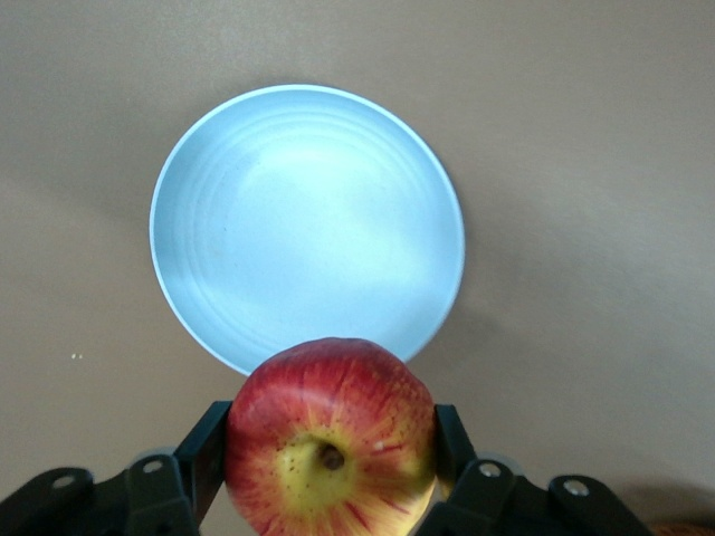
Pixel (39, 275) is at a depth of 0.317 m.
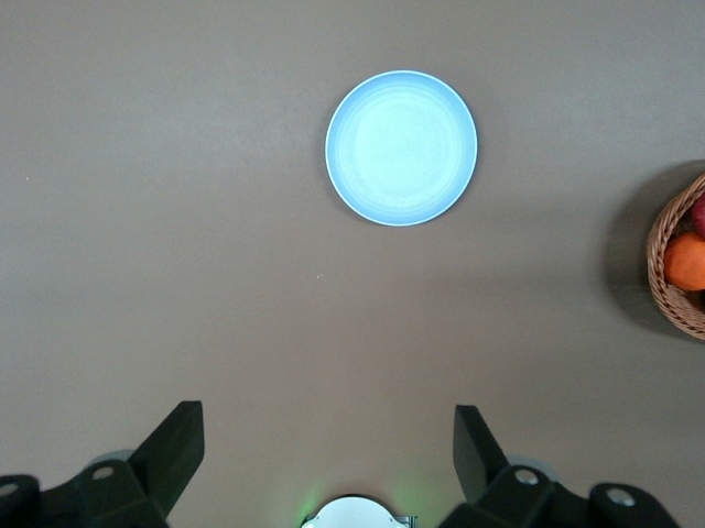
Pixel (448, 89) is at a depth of 0.539 m.
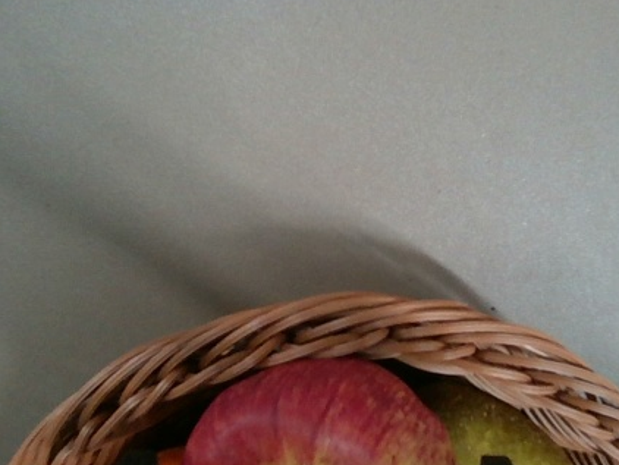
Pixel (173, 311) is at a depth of 0.221 m.
